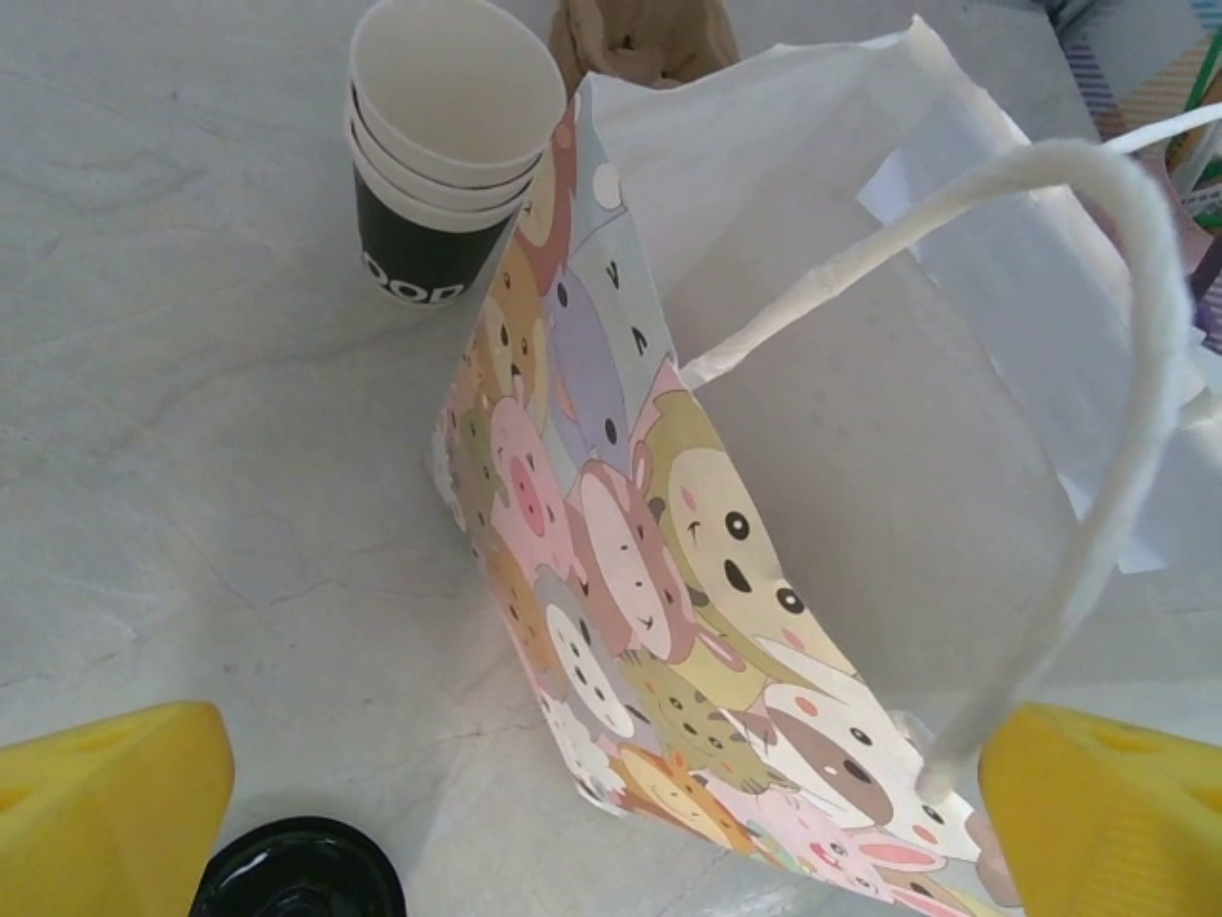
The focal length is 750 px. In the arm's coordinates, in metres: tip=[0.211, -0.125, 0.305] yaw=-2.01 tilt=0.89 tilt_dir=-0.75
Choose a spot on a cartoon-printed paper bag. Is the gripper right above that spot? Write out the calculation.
Cartoon-printed paper bag: at (701, 702)
Spot straight below the gripper: (381, 758)
Gap right in the picture: about 0.059 m
Gap up in the picture: about 0.012 m
Picture right, in the arm's axes = (cos(yaw), sin(yaw)) = (cos(-2.01), sin(-2.01)) = (-0.425, -0.905)
Picture up, in the arm's axes = (-sin(yaw), cos(yaw)) = (0.905, -0.425)
Move = gap right * picture right + gap up * picture up = 0.059 * (-0.425, -0.905) + 0.012 * (0.905, -0.425) = (-0.014, -0.058) m
Target = tip + move = (0.211, -0.125) + (-0.014, -0.058) = (0.197, -0.183) m
Distance to move = sqrt((-0.014)^2 + (-0.058)^2) = 0.060 m
Lined up (within 0.02 m)? 0.060 >= 0.02, so no
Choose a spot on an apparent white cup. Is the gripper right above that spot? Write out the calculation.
Apparent white cup: at (461, 90)
Spot straight below the gripper: (381, 758)
Gap right in the picture: about -0.008 m (as if seen from straight overhead; perspective puts the point's pixel right of the landing spot)
Gap up in the picture: about 0.248 m
Picture right, in the arm's axes = (cos(yaw), sin(yaw)) = (cos(-2.01), sin(-2.01)) = (-0.425, -0.905)
Picture up, in the arm's axes = (-sin(yaw), cos(yaw)) = (0.905, -0.425)
Move = gap right * picture right + gap up * picture up = -0.008 * (-0.425, -0.905) + 0.248 * (0.905, -0.425) = (0.228, -0.098) m
Target = tip + move = (0.211, -0.125) + (0.228, -0.098) = (0.439, -0.223) m
Distance to move = sqrt(0.228^2 + (-0.098)^2) = 0.248 m
Lined up (within 0.02 m)? 0.248 >= 0.02, so no
